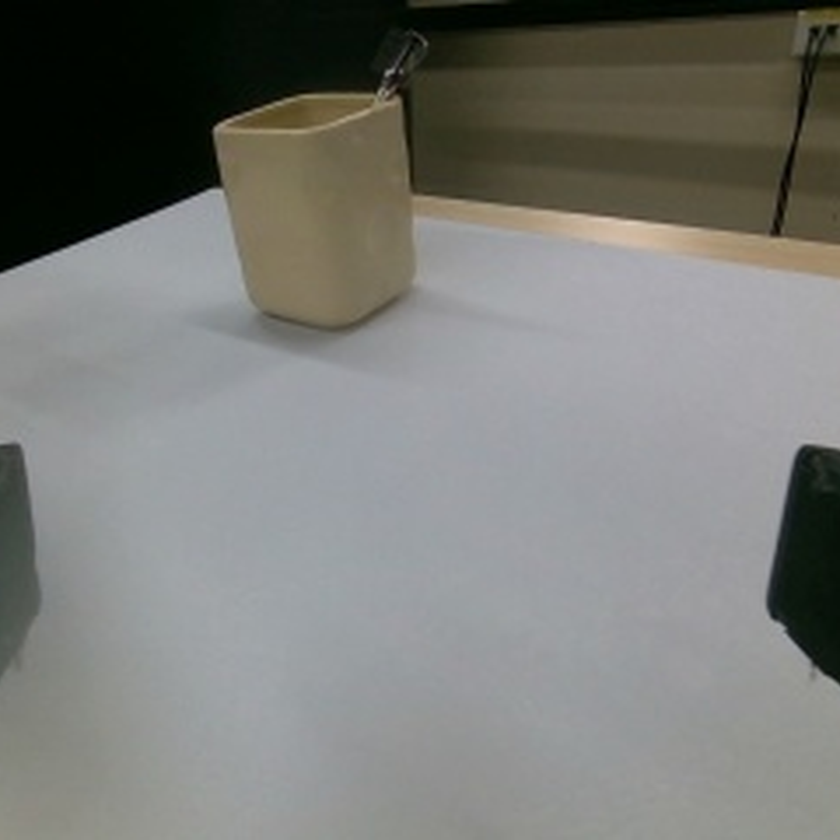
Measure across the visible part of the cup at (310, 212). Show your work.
True size: about 10.0 cm
Edges: (231, 222), (412, 200)
Size in pixels = sqrt((412 - 231)^2 + (222 - 200)^2) = 182 px
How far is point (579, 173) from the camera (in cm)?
154.7
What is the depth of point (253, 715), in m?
0.22
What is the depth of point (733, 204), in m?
1.40
